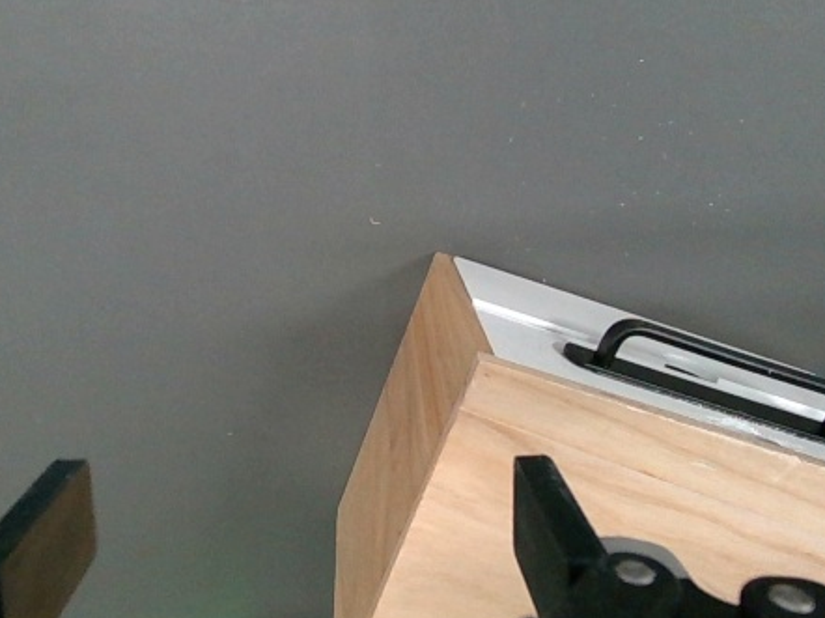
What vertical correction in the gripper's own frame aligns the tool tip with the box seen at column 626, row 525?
The up/down offset of the box seen at column 626, row 525 from the tool axis, in the tool frame, is 12.3 cm down.
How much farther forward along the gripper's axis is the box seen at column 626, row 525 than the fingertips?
About 23.0 cm along the axis.
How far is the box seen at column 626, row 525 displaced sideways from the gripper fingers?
It's 16.4 cm right.
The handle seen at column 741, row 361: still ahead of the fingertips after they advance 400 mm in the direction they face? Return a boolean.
false
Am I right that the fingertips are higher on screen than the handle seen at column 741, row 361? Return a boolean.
False.
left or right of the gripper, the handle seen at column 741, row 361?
Right, no doubt.
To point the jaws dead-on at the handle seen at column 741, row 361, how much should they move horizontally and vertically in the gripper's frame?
Move the gripper 24.3 cm right and 3.8 cm down.
